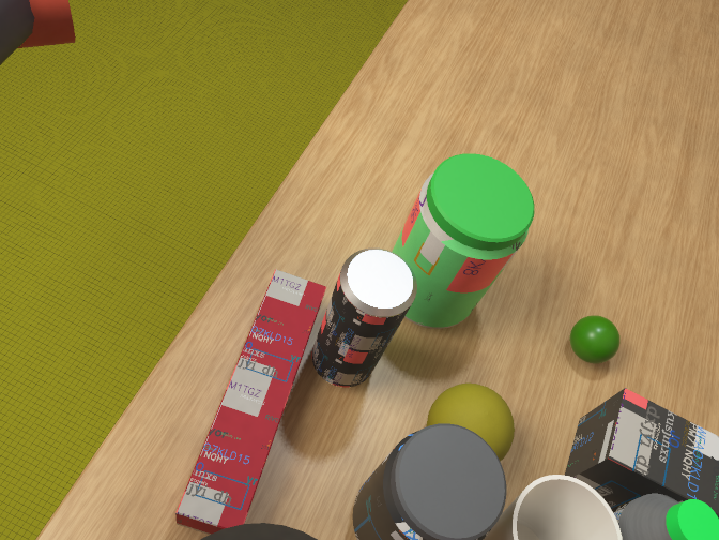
[request] Check which of the jar at (432,489) and the spot at pixel (520,516) is farther from the camera.
[reply] the spot at pixel (520,516)
[request] Check which of the ball at (595,339) and the can at (363,315) is farther from the camera.
[reply] the ball
[request] Check which of the spot at pixel (164,341) and the box at (671,463) is farther from the camera.
[reply] the spot at pixel (164,341)
